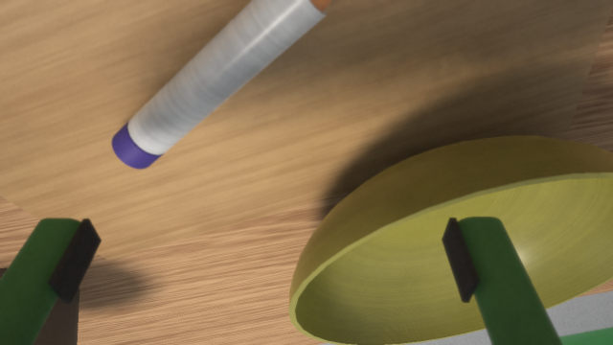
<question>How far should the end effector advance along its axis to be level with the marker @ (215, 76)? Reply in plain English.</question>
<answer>In the pointing direction, the distance still to close between the jaws and the marker @ (215, 76) is 4.1 cm.</answer>
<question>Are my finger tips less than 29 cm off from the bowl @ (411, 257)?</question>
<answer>Yep.</answer>
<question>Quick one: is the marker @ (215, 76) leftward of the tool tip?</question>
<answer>Yep.</answer>
